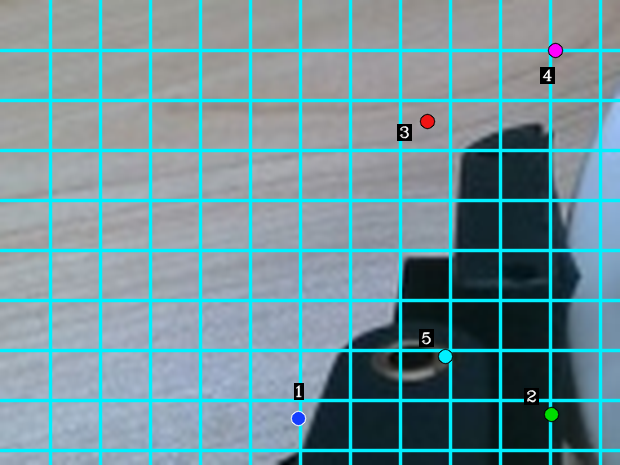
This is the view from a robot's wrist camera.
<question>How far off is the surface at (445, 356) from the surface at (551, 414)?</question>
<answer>1.2 cm</answer>
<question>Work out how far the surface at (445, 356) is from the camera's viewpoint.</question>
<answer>7.1 cm</answer>
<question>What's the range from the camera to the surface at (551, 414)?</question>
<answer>7.7 cm</answer>
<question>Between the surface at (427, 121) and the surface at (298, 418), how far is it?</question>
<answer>6.3 cm</answer>
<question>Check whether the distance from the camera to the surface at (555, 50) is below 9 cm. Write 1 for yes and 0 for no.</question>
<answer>0</answer>
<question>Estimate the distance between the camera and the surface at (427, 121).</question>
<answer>18.9 cm</answer>
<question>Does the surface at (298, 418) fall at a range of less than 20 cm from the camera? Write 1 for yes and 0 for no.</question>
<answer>1</answer>
